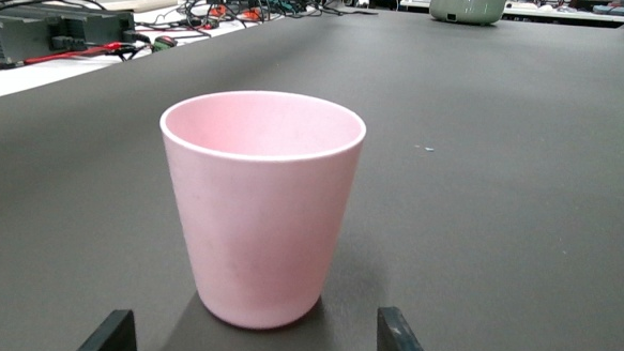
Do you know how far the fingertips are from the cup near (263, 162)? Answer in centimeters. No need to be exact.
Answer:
roughly 8 cm
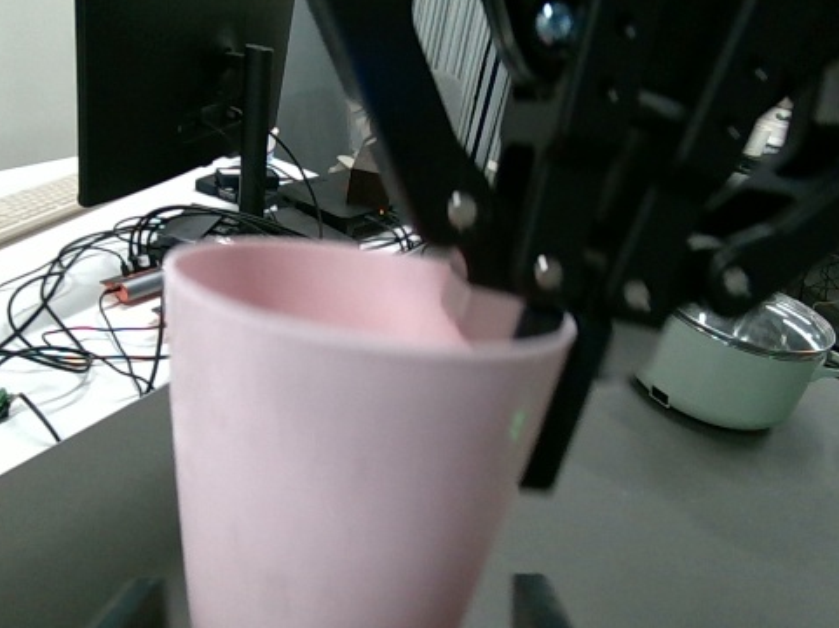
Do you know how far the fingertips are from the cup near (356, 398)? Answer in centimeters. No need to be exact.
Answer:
roughly 8 cm
